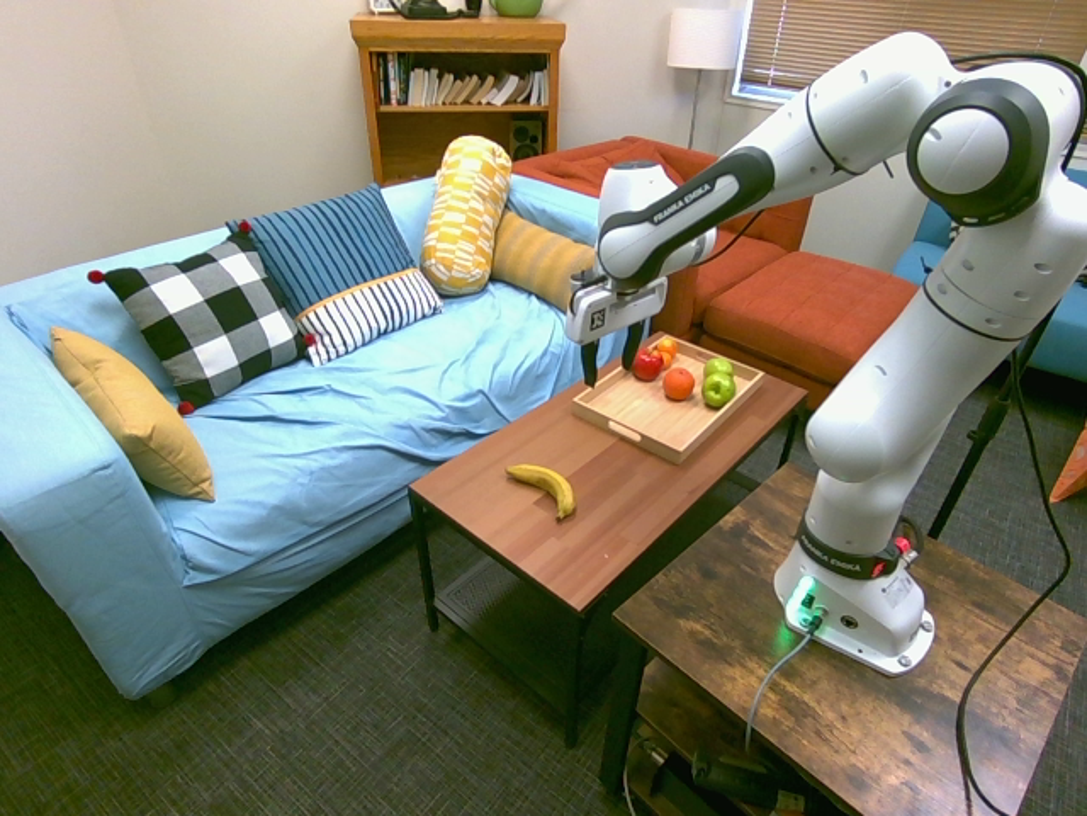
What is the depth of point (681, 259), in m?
0.899
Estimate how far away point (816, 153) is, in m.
0.713
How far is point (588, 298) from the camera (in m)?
0.996
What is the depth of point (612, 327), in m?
1.063
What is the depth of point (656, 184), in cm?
92.2
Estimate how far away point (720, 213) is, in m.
0.771
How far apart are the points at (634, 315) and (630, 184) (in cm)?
22.7
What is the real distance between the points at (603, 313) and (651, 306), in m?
0.117
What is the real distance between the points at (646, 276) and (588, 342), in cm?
21.3
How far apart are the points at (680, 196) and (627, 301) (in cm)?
28.6
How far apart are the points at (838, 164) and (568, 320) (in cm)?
43.2
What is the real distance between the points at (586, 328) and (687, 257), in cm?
19.0
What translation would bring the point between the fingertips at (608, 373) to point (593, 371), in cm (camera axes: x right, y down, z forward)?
-3.0, 0.0, -5.3
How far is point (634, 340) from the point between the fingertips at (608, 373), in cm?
6.9
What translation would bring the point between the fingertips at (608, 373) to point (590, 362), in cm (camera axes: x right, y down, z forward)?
-3.6, -1.3, -5.9
